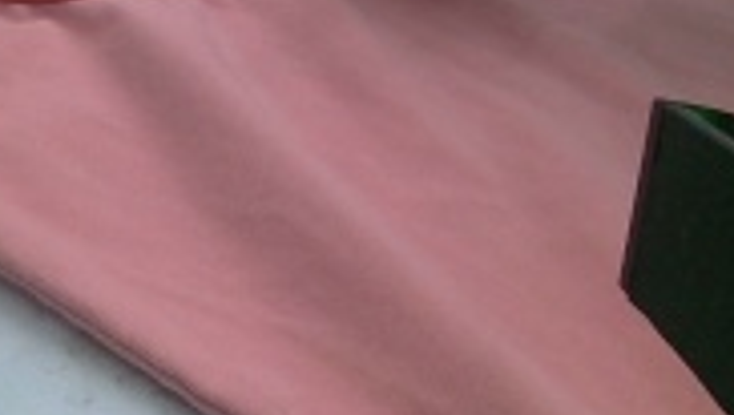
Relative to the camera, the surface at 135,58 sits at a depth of 250mm.
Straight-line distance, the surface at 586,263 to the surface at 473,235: 25mm.
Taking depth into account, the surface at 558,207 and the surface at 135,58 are 124mm apart.
